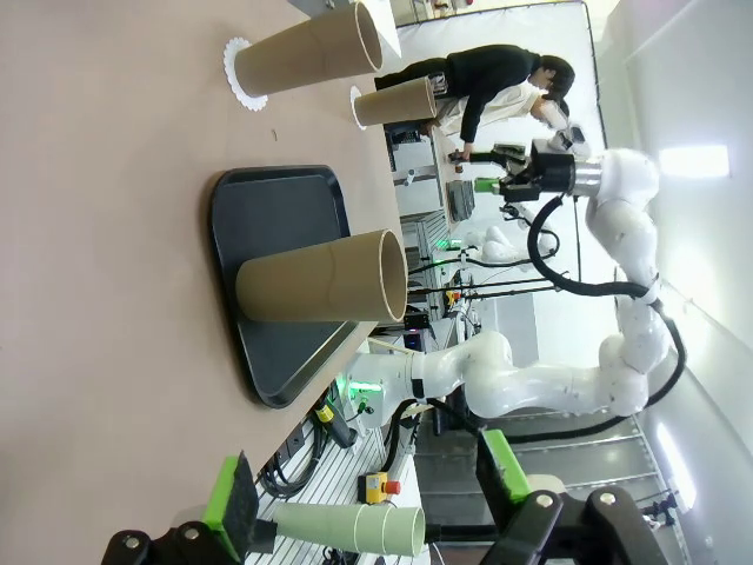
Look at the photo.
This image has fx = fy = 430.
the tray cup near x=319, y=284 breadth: 0.073 meters
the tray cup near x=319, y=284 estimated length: 0.171 meters
